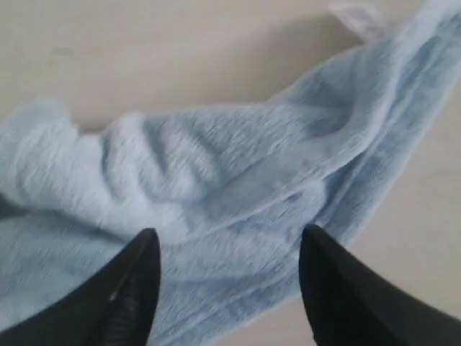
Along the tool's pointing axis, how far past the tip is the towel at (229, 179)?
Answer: Only counting the approach direction, the towel is forward of the fingertip plane by 3.3 in.
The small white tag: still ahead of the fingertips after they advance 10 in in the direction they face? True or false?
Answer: False
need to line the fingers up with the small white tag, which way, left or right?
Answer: With respect to the fingers, the small white tag is located on the right.
